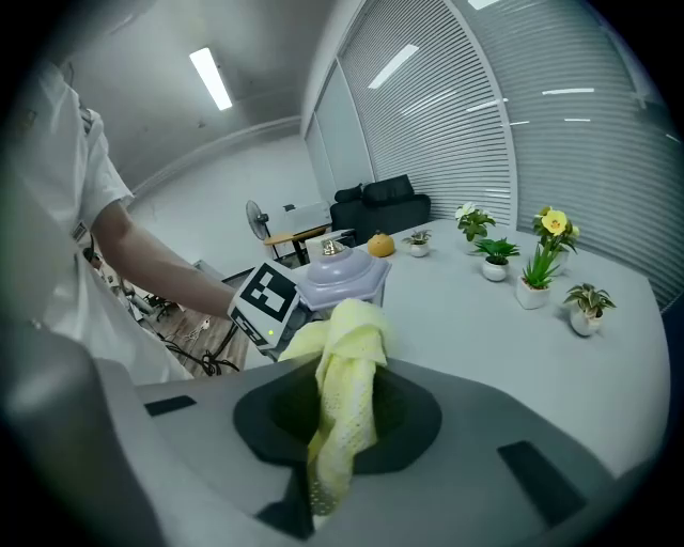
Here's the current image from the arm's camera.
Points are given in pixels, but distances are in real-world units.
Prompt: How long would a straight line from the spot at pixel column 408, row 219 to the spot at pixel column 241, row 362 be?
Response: Measured in 3D, the distance from the spot at pixel column 408, row 219 to the spot at pixel column 241, row 362 is 1.78 m.

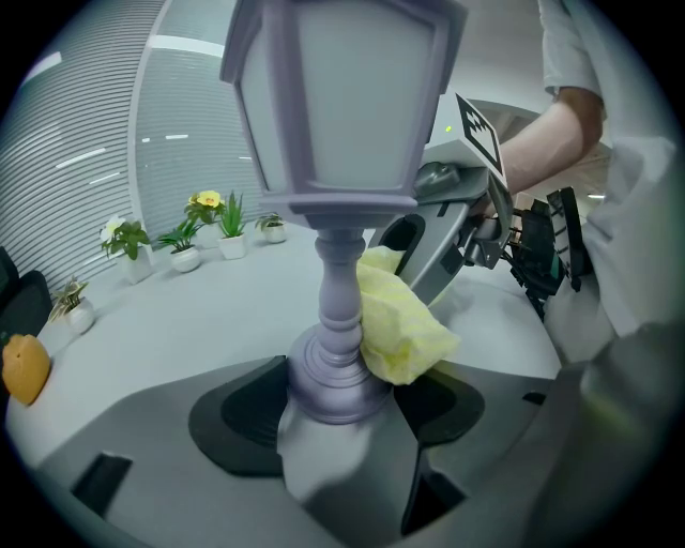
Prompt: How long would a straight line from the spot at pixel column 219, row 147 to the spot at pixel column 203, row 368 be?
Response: Measured in 3D, the distance from the spot at pixel column 219, row 147 to the spot at pixel column 203, row 368 is 0.92 m.

